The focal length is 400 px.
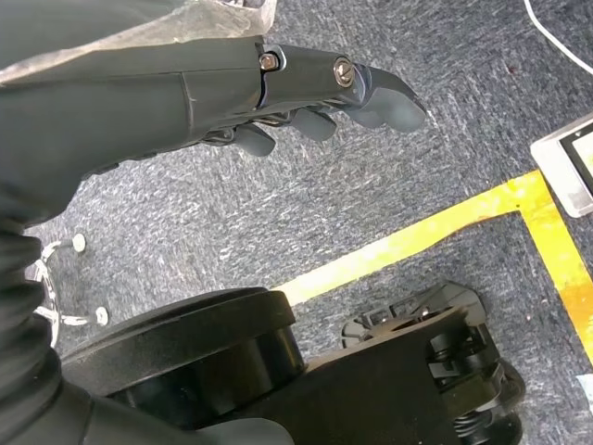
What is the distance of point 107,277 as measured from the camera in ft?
3.33

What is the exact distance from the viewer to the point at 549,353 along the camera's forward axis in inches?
20.98

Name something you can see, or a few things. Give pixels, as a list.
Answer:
- grey carpet (433,121)

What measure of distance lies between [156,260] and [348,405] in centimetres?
84.3

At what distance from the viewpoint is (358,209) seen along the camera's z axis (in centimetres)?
67.6

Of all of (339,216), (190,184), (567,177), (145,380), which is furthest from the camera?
(190,184)

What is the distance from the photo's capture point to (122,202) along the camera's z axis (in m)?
0.98

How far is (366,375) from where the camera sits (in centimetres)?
17.3

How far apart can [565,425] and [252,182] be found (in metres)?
0.63

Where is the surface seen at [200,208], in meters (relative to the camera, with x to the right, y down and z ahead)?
(-0.204, -0.031, 0.860)

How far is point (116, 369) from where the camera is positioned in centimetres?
13.6

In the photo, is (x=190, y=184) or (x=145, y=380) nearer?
(x=145, y=380)

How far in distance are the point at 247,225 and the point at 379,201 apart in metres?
0.27

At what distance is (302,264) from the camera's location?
28.79 inches

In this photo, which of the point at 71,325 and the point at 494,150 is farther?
the point at 71,325

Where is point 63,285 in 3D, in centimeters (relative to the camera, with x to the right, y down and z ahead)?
(-63.2, 17.0, 109.8)

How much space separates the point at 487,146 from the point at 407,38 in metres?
0.22

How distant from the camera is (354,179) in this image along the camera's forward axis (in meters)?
0.68
